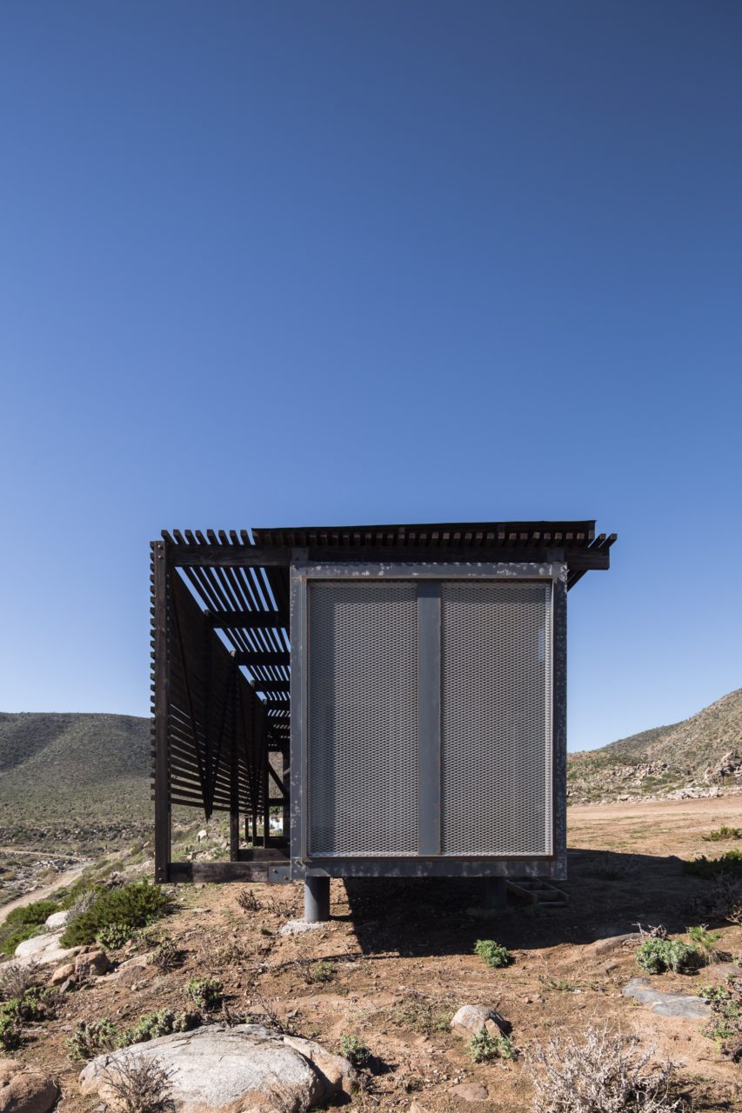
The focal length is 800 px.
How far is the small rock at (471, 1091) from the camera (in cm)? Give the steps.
Edge pixels: (449, 1092), (487, 1092)
Actual size ≈ 27.1 cm
Size in the image = 487 − 449 = 38 px
Distance = focal length × actual size ÷ size in the image = 800 × 27.1 ÷ 38 = 570.5 cm
